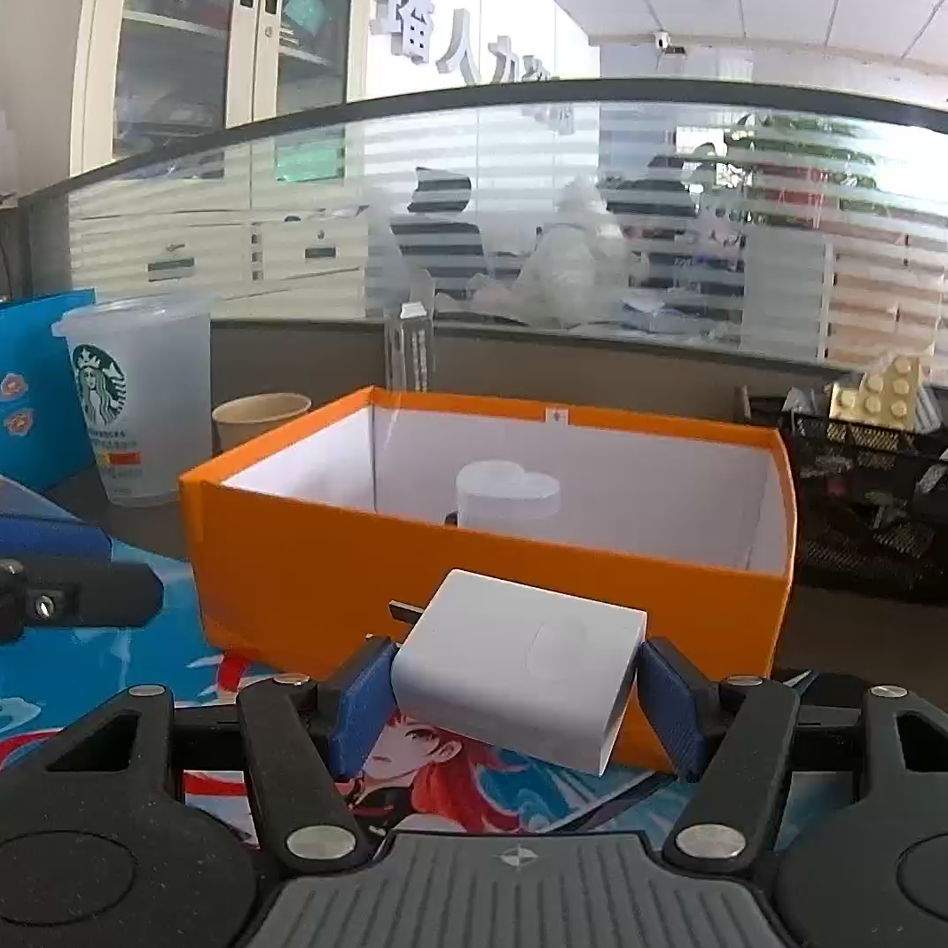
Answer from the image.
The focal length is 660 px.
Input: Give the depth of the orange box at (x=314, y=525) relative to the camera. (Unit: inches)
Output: Around 10.7 in
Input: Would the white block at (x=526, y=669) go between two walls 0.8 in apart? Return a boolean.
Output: False
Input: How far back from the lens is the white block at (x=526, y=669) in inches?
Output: Around 5.1 in
